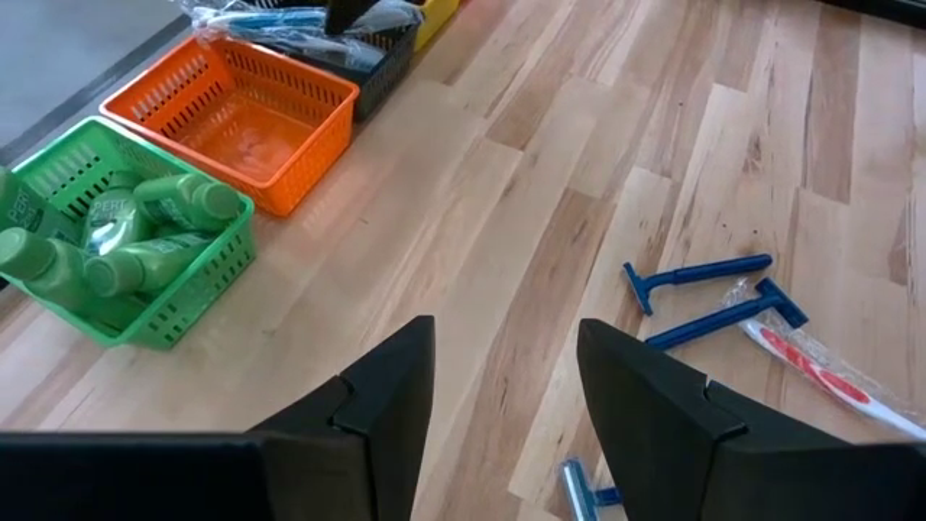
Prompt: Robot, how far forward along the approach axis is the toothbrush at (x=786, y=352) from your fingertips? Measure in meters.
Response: 0.182 meters.

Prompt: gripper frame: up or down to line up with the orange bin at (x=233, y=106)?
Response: Go up.

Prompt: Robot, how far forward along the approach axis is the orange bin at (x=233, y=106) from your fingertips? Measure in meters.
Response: 0.335 meters.

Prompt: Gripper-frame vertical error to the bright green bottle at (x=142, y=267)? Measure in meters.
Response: You'd move 0.033 meters down.

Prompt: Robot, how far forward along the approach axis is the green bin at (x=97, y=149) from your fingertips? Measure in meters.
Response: 0.243 meters.

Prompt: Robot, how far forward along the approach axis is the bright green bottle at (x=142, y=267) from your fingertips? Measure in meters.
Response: 0.143 meters.

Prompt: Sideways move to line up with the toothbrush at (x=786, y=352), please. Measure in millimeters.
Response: Estimate: 208 millimeters right.

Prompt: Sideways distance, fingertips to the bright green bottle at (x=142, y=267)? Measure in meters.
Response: 0.189 meters left or so.

